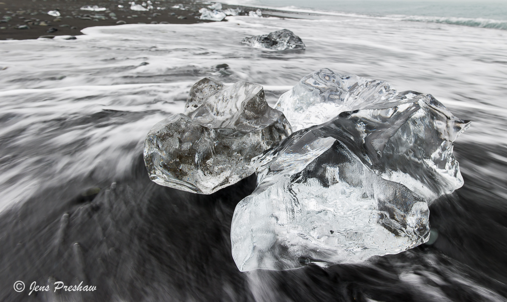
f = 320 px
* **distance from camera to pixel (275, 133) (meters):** 1.132
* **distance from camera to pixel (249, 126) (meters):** 1.146
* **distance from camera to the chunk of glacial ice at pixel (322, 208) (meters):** 0.796
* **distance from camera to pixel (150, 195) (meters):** 1.108
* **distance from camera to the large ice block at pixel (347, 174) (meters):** 0.797
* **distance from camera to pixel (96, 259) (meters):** 0.882
